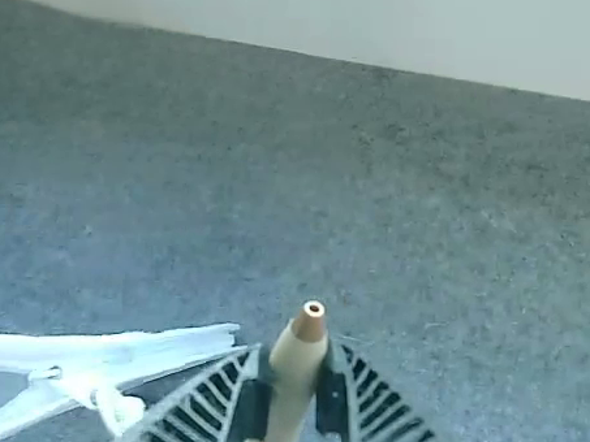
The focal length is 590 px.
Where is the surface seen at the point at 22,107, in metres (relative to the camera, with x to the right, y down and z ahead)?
(-0.254, -0.106, 0.570)

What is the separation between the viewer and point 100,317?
43.2cm

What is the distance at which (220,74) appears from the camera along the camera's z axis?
53.3cm

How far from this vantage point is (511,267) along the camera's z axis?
0.381 m

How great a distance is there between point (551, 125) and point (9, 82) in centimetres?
49.7

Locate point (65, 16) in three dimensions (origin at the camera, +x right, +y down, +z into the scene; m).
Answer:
(-0.235, -0.210, 0.629)

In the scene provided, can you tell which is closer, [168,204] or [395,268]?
[395,268]

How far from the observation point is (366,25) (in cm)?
46.9

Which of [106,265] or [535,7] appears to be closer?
[535,7]

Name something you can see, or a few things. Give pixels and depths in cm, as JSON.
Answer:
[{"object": "tan pen", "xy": [283, 406], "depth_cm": 13.1}]

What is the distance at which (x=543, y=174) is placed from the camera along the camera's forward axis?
410mm

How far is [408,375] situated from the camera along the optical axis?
359mm

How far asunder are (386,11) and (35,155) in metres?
0.324

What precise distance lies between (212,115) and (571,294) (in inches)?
12.48

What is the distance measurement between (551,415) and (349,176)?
216 mm

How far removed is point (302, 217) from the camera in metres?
0.437

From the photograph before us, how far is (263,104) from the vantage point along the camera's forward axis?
0.503m

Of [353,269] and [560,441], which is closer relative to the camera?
[560,441]
